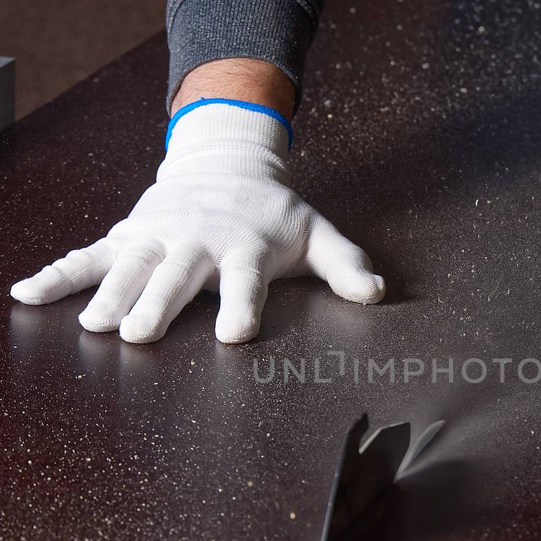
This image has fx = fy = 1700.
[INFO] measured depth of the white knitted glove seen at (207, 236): 0.98 metres.
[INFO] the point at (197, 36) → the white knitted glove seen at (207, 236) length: 0.19 metres.
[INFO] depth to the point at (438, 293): 1.00 metres.
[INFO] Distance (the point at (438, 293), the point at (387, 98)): 0.35 metres.
